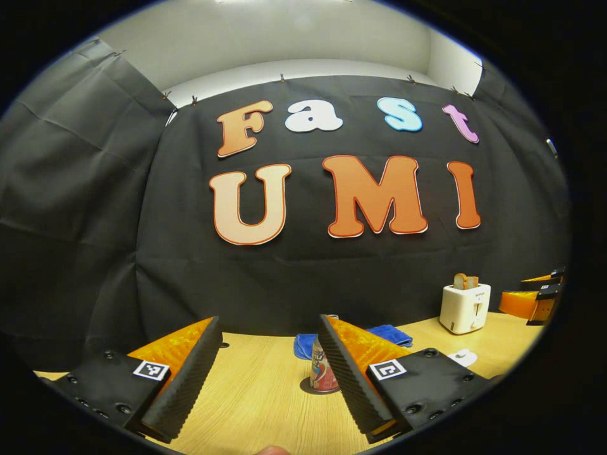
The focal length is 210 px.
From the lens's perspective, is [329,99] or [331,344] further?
[329,99]

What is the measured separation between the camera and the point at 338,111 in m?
0.844

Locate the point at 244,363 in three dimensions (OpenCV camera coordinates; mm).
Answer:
(-156, 468, 460)

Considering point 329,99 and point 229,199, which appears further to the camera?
point 329,99

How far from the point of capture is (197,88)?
997mm

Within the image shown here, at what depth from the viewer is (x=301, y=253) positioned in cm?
68.2

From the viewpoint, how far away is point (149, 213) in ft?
2.375

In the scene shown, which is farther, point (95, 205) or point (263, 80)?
point (263, 80)

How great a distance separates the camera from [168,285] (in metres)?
0.652

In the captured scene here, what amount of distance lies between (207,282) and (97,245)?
1.724ft

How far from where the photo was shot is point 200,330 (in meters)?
0.110

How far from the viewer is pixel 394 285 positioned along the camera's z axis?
2.221ft

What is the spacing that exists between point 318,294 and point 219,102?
1.265 meters

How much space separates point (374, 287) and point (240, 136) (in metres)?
0.927

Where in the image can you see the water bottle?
[322,373]

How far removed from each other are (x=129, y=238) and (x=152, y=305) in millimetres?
373

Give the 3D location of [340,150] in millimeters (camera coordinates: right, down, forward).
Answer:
(162, -355, 771)

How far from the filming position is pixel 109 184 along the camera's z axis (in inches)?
22.36
